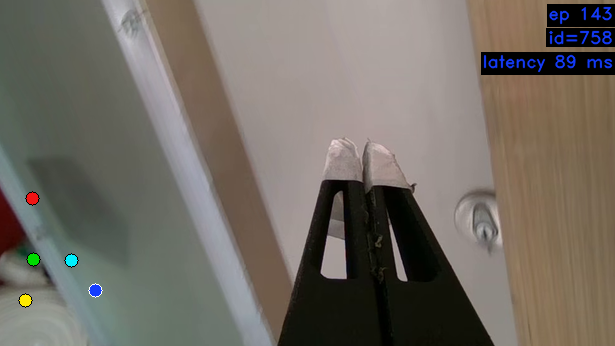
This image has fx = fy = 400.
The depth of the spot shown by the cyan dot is 61.4 cm.
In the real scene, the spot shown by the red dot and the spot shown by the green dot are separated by 15.7 cm, point to point.
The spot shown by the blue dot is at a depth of 61.6 cm.
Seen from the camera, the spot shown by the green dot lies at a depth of 68.7 cm.
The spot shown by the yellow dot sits 64.5 cm from the camera.
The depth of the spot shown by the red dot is 59.1 cm.
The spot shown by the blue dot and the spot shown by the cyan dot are 5.6 cm apart.
